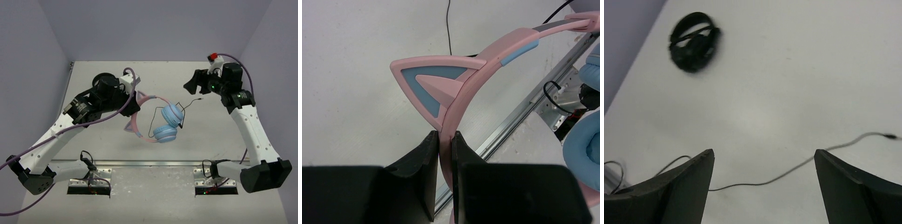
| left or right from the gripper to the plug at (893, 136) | Right. |
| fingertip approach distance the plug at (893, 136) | 15.0 centimetres. |
